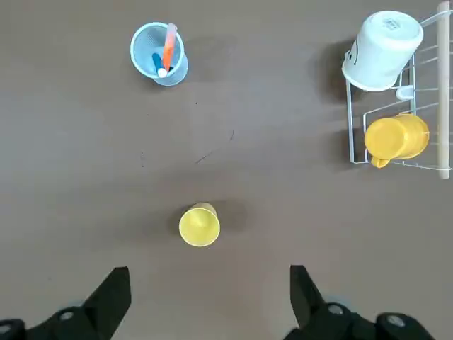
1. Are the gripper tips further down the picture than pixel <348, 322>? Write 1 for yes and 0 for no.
0.
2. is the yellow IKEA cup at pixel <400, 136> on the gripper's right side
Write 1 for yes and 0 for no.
1
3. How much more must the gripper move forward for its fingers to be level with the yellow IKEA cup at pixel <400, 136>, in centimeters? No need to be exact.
26 cm.
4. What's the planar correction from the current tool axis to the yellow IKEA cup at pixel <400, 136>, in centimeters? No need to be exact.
27 cm to the right; 8 cm up.
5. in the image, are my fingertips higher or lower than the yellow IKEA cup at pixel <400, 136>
Lower.
